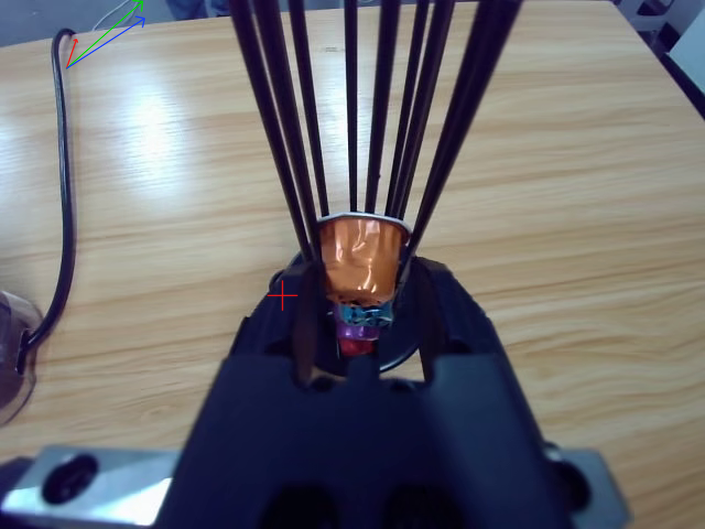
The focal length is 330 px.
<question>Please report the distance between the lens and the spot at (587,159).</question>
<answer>297 millimeters.</answer>
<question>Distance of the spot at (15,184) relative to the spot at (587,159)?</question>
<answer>498 millimeters.</answer>
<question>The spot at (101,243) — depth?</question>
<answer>245 millimeters.</answer>
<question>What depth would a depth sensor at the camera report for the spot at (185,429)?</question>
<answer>199 millimeters.</answer>
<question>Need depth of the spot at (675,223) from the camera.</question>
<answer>274 millimeters.</answer>
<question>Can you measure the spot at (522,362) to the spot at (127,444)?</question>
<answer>255 millimeters.</answer>
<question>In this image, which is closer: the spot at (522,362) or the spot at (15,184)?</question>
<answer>The spot at (522,362).</answer>
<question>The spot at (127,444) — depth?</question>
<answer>194 millimeters.</answer>
